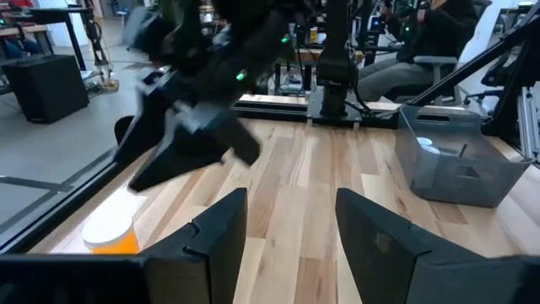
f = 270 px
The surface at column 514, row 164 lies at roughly 35.3 centimeters from the camera.
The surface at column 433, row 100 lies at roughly 63.1 centimeters from the camera.
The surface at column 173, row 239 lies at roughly 6.5 centimeters from the camera.
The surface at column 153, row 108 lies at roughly 23.4 centimeters from the camera.
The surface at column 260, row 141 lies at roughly 58.6 centimeters from the camera.
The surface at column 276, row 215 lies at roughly 38.6 centimeters from the camera.
